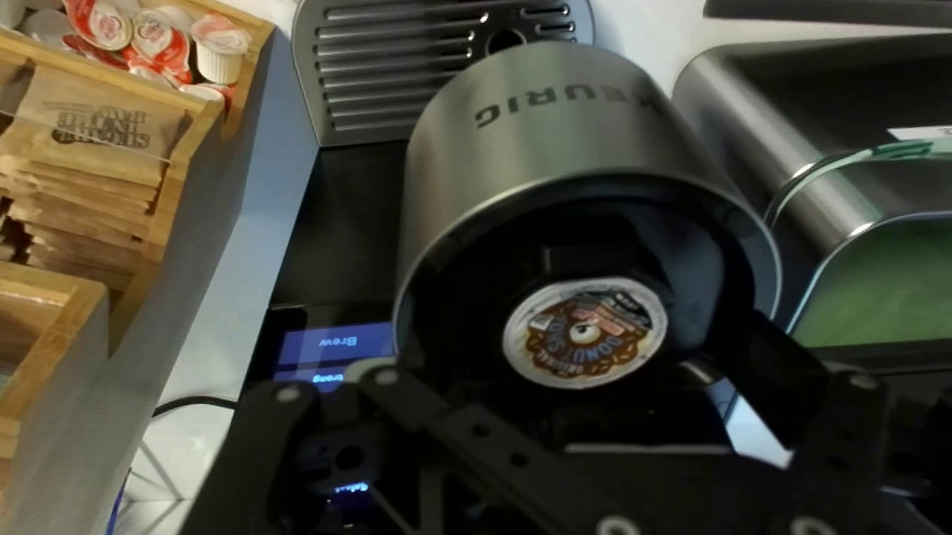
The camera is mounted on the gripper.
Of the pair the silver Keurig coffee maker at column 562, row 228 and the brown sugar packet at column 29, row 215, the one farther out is the brown sugar packet.
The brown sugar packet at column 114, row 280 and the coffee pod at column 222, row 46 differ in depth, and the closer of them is the brown sugar packet.
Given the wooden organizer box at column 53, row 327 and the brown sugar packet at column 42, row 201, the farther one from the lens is the brown sugar packet.
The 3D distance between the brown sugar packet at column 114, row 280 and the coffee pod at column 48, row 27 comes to 180 mm.
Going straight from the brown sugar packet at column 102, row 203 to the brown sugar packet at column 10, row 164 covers 36 mm.
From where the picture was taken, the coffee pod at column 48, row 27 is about 332 mm away.
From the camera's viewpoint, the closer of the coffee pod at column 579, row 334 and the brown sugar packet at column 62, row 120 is the coffee pod.
